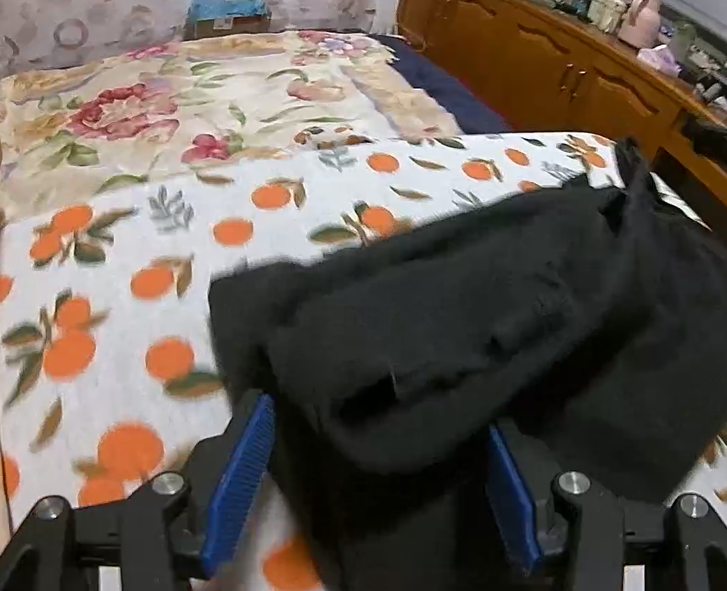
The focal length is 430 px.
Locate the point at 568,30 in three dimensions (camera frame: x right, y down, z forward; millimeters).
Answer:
(682, -884, 1108)

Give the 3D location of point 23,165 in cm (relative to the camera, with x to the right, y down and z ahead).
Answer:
(-66.2, -24.8, 60.7)

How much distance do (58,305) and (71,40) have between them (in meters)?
1.846

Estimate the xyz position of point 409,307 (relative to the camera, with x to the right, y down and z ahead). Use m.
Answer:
(0.015, 0.004, 0.140)

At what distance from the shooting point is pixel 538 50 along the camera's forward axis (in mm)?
1255

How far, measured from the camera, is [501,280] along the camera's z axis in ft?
0.480

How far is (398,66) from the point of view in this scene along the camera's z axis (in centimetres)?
107.5

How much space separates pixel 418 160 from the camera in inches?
10.75

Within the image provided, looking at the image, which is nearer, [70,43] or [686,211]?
[686,211]

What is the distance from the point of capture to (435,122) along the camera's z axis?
87.9cm

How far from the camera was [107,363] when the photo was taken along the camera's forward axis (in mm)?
153

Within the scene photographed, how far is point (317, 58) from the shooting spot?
1.025m

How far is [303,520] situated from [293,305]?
75mm

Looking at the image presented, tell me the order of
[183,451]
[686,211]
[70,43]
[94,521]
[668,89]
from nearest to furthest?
[94,521] → [183,451] → [686,211] → [668,89] → [70,43]

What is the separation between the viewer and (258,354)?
147 mm

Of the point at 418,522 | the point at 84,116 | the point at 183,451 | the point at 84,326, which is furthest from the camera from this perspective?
the point at 84,116

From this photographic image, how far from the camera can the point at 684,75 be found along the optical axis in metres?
0.981

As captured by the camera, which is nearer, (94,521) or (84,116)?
(94,521)

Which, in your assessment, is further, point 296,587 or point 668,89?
point 668,89

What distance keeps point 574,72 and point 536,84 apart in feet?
0.598

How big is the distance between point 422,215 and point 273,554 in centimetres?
18.7

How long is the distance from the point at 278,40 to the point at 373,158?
1.063 metres

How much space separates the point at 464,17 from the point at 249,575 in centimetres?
193.2
